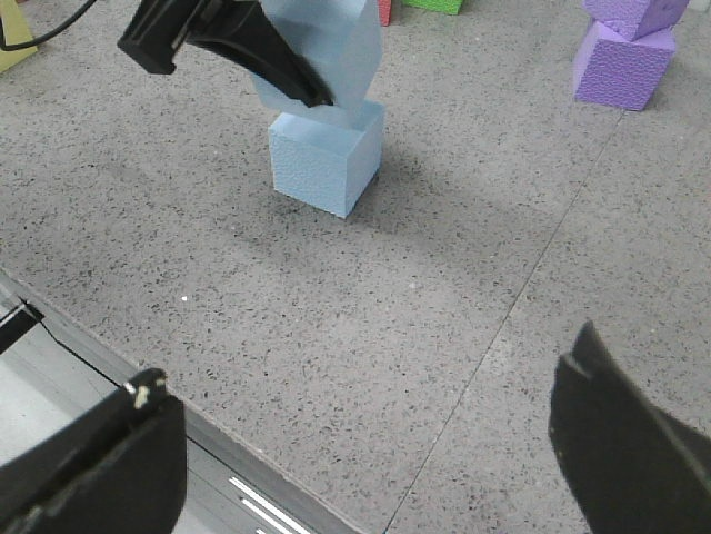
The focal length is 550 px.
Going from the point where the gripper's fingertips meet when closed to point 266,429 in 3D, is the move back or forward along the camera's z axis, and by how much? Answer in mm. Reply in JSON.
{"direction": "forward", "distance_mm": 187}

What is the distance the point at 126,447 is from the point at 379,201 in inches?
12.98

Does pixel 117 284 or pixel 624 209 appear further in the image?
pixel 624 209

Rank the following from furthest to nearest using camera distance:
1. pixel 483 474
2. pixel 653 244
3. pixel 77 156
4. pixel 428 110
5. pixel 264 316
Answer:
pixel 428 110 > pixel 77 156 > pixel 653 244 > pixel 264 316 > pixel 483 474

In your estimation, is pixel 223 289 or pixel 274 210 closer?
pixel 223 289

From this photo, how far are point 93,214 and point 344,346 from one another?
20.6 cm

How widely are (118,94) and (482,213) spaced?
322 mm

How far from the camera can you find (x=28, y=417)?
112.9 cm

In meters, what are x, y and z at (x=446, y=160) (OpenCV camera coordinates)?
(0.075, -0.075, 0.438)

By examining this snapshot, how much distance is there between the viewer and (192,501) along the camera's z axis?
1015 mm

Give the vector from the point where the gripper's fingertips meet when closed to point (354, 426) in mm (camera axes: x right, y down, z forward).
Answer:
(-1, 64, 189)

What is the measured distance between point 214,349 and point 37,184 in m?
0.199

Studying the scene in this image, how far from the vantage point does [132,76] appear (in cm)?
48.7

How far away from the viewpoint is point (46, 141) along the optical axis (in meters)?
0.433

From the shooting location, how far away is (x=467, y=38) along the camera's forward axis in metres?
0.545

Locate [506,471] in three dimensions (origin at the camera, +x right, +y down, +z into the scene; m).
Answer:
(0.082, 0.116, 0.295)

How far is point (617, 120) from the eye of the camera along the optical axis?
0.477 metres

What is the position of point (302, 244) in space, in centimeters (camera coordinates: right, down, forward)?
(-3.5, -0.7, 38.2)

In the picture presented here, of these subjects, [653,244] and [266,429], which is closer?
[266,429]

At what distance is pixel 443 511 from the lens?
0.282 metres

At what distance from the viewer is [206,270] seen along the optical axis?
1.198 feet

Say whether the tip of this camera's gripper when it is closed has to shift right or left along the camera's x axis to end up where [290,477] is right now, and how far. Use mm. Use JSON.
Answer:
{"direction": "left", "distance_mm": 35}

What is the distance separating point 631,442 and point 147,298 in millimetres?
318

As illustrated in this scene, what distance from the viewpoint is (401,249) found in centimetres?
38.2

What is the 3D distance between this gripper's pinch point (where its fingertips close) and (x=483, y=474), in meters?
0.207

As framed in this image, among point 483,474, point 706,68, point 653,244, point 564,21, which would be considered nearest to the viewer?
point 483,474

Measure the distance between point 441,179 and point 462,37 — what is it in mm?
202
